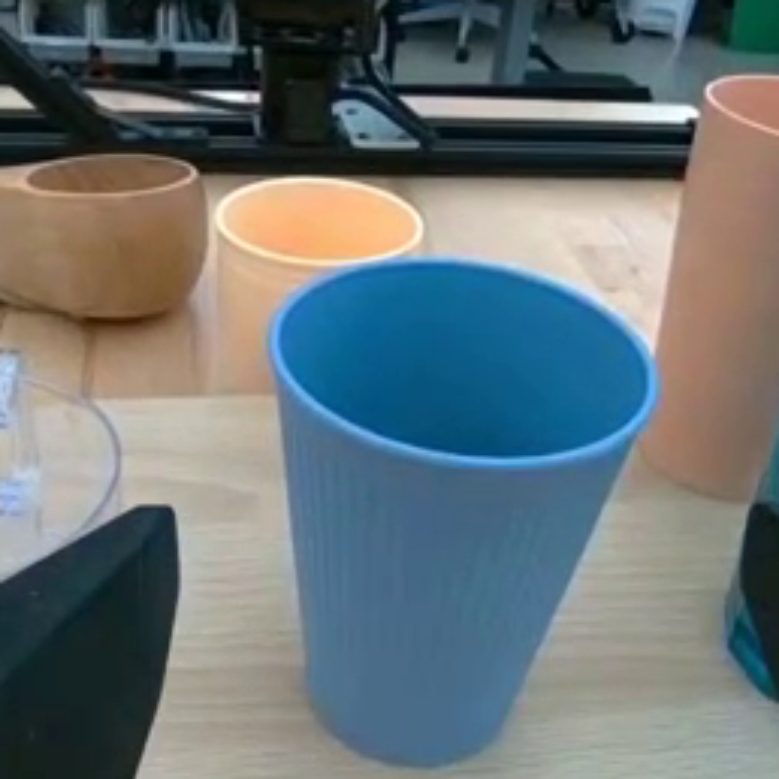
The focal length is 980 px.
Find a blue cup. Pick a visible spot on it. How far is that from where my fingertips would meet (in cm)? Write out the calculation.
Where the fingertips would meet: at (460, 541), depth ≈ 10.9 cm
Blue cup: at (463, 375), depth ≈ 25.0 cm
Forward = object depth - fingertip depth = 25.0 - 10.9 = 14.1 cm
Right of the fingertips ≈ 1.4 cm
Down from the fingertips ≈ -1.8 cm
Total distance = √(forward² + right² + down²) = √(14.1² + 1.4² + (-1.8)²) = 14.3 cm
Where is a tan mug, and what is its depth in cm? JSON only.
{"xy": [67, 237], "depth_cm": 46.0}
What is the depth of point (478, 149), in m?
0.70
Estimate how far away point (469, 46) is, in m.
3.52
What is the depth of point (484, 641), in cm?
21.2
